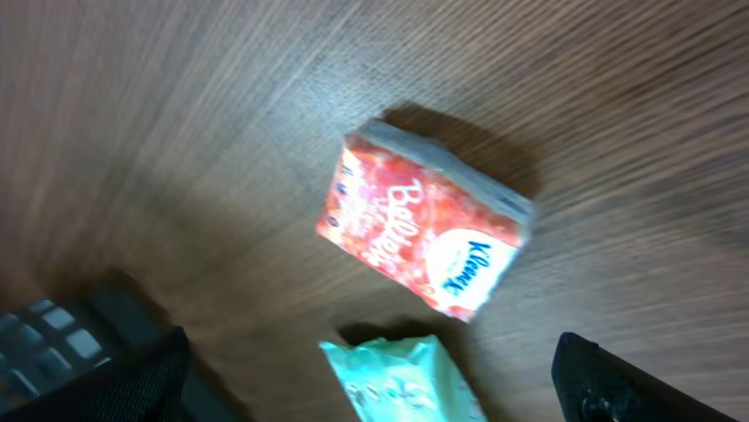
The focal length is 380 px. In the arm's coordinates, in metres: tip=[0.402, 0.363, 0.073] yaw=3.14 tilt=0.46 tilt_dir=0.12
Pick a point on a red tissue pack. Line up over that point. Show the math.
Red tissue pack: at (424, 229)
Spot straight below the gripper: (436, 244)
Gap right in the image: about -0.005 m
Gap up in the image: about 0.005 m
Image right, in the arm's axes = (cos(yaw), sin(yaw)) = (cos(3.14), sin(3.14)) = (-1.000, 0.002)
Image up, in the arm's axes = (-sin(yaw), cos(yaw)) = (-0.002, -1.000)
Move = gap right * image right + gap up * image up = -0.005 * (-1.000, 0.002) + 0.005 * (-0.002, -1.000) = (0.005, -0.005) m
Target = tip + move = (0.402, 0.363) + (0.005, -0.005) = (0.407, 0.358) m
Length of the move = sqrt(0.005^2 + (-0.005)^2) = 0.007 m
Already lined up (within 0.02 m)? 0.007 < 0.02, so yes
